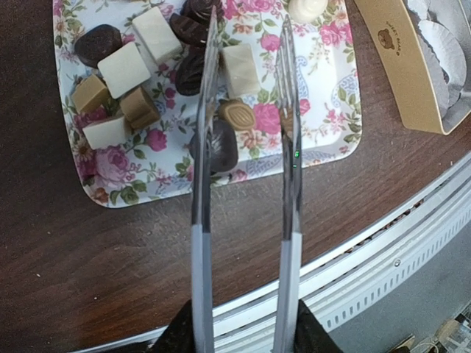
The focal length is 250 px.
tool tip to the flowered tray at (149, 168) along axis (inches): 3.6
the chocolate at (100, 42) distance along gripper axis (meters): 0.082
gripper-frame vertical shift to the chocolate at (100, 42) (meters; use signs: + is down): -0.118
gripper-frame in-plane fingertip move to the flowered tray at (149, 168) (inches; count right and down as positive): [-2.6, -1.1]
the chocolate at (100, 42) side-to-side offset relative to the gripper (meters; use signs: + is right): -0.090
